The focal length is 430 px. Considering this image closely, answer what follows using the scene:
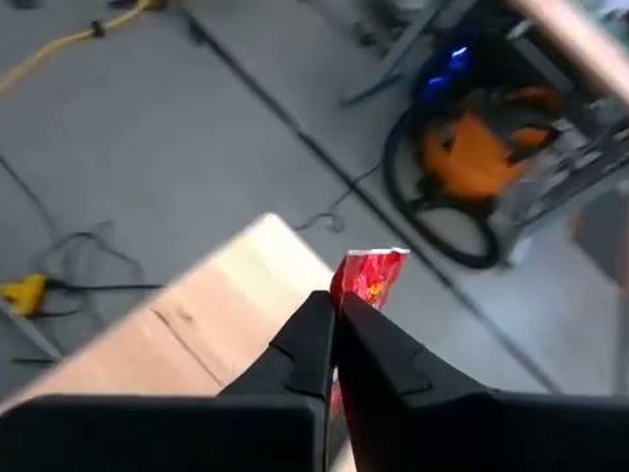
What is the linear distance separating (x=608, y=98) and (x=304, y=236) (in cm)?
114.4

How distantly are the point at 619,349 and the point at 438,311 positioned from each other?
4.313 ft

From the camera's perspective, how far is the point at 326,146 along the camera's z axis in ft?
6.64

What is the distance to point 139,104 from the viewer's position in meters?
1.57

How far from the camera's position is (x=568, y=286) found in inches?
96.84

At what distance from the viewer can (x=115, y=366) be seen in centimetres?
28.9

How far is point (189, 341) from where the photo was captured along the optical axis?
32.5 cm

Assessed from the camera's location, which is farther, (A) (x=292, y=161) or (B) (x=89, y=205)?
(A) (x=292, y=161)

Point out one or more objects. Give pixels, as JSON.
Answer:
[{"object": "red candy", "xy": [370, 274]}]

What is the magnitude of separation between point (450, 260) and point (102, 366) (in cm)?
191.4

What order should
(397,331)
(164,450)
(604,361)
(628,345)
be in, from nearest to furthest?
(164,450)
(397,331)
(604,361)
(628,345)

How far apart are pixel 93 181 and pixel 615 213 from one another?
3.45 metres

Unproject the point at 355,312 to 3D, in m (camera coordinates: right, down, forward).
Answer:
(0.009, 0.016, 0.090)

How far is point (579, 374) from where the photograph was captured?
2.07m

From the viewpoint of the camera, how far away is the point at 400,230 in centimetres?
196.2

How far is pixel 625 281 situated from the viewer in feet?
8.96

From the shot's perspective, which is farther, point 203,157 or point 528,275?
point 528,275

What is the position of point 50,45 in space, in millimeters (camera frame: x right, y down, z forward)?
(-965, -697, 1503)
